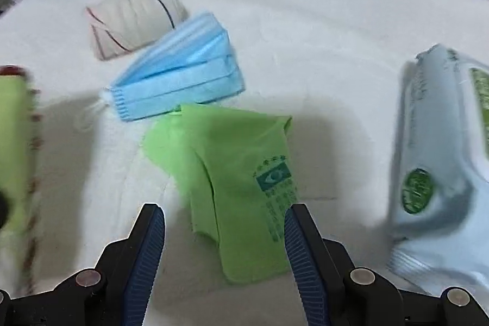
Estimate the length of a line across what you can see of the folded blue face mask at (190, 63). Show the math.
True size: about 8.5 cm
Edge pixels: (109, 89), (234, 49)
Apparent size = sqrt((234 - 109)^2 + (89 - 49)^2) = 131 px
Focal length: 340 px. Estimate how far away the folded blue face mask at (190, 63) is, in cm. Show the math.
Distance from the camera = focal length * true size / apparent size = 340 * 8.5 / 131 = 22.1 cm
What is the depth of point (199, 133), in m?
0.20
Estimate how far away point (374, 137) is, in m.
0.20
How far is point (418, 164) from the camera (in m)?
0.15
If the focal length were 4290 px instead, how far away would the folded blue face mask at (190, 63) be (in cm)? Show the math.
Distance from the camera = focal length * true size / apparent size = 4290 * 8.5 / 131 = 278.4 cm
